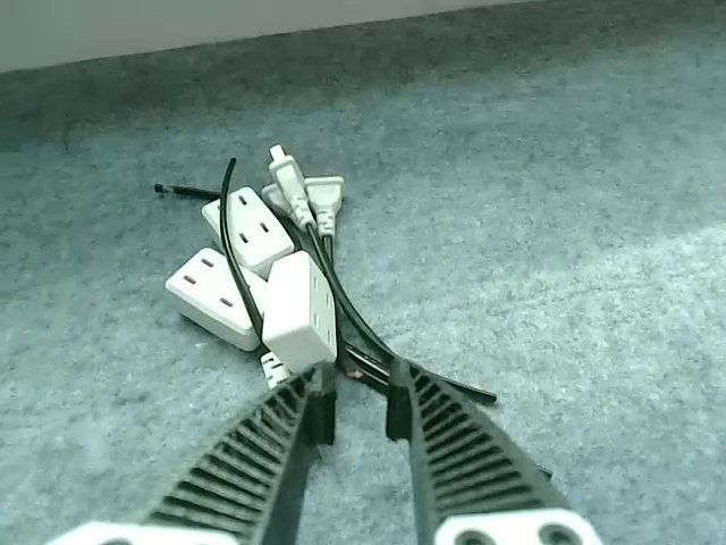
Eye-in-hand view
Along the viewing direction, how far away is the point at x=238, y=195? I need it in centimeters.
27.5 cm.

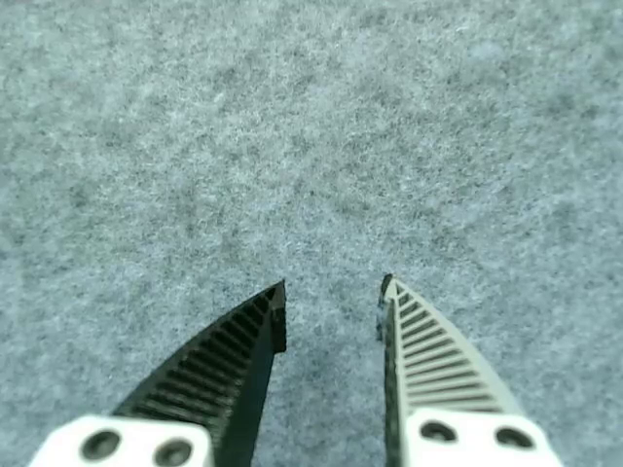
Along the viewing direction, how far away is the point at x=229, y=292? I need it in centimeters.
13.6 cm.

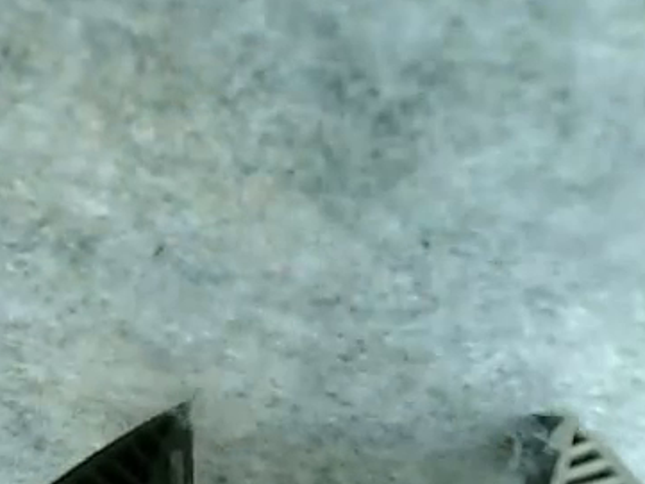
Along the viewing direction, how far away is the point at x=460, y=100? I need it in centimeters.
9.7 cm.

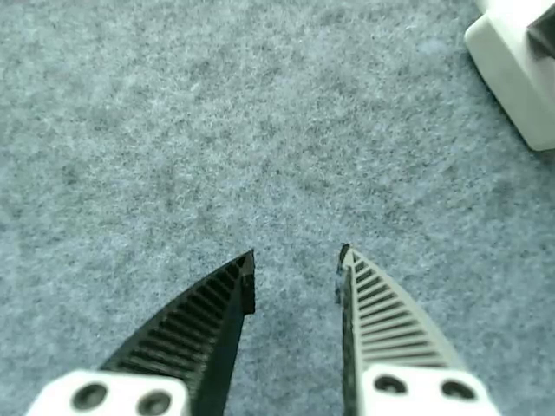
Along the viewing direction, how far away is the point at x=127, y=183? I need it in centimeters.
13.9 cm.

